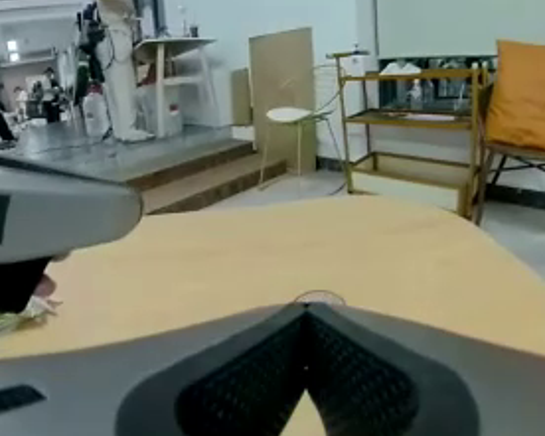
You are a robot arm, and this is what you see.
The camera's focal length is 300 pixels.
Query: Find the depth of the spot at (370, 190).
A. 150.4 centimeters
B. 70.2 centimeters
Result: A
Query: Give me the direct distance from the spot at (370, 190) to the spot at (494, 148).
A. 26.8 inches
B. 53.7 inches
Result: A
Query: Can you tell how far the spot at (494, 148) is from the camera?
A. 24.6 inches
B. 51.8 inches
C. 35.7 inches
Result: C
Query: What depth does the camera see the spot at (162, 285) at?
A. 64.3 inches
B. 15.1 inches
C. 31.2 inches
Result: B
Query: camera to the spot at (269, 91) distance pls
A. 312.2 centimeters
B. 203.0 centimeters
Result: B
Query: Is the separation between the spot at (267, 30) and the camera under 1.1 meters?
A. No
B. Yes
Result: A
